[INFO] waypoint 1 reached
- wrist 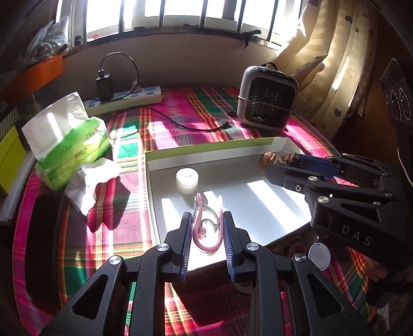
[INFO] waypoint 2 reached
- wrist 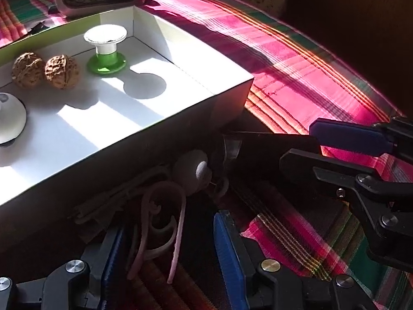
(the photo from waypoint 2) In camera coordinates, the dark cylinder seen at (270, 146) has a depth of 13.5 centimeters.
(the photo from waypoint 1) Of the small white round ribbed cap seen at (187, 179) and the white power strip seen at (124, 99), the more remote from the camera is the white power strip.
